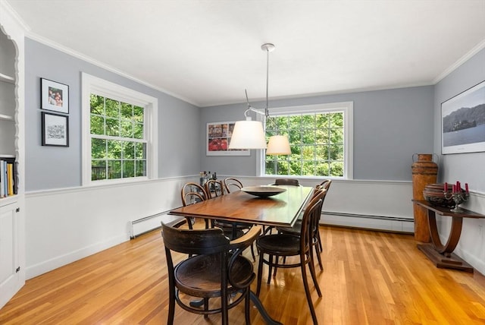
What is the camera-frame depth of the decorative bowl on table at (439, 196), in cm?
284.0
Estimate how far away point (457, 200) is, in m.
2.645
